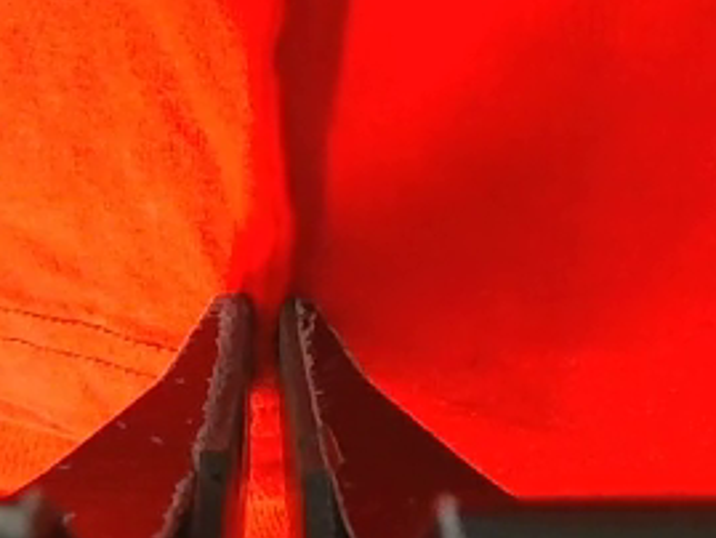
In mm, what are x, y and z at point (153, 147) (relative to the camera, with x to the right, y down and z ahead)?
(-29, -17, 145)

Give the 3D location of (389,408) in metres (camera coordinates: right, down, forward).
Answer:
(0.003, 0.013, 0.104)

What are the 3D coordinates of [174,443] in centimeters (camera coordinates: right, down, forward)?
(-1.7, 1.6, 9.4)

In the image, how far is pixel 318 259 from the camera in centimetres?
14.2

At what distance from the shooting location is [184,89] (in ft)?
0.46

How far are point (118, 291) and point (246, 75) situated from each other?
0.05 m

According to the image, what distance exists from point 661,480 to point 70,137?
94mm

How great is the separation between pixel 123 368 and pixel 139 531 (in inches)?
3.85

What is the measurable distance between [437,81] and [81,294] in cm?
7.2

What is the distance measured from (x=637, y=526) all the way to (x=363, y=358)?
0.11 m

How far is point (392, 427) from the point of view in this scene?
0.10 m

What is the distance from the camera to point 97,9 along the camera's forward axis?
13.9 centimetres

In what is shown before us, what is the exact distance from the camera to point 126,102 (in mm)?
144

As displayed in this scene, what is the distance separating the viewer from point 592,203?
0.12 metres

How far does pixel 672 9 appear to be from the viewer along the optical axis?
0.358ft

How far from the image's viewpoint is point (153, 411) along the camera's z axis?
0.10m

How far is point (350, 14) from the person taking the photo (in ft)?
0.41
